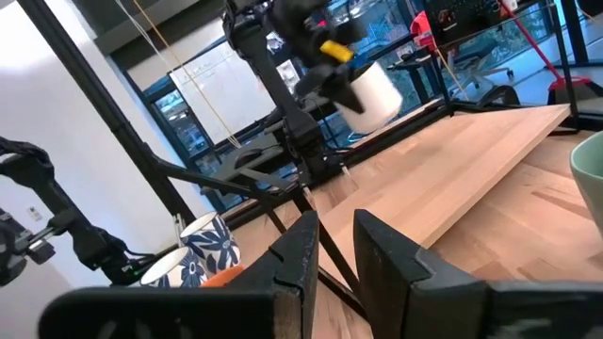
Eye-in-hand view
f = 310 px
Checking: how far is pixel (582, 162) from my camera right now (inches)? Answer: Depth: 9.8 in.
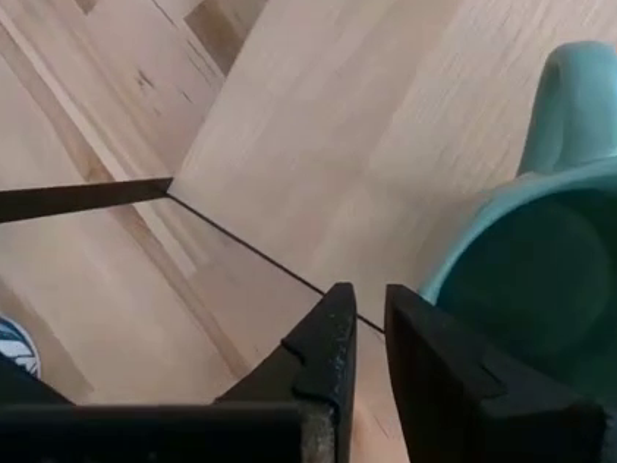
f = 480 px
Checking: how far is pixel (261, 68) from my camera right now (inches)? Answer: Depth: 8.0 in.
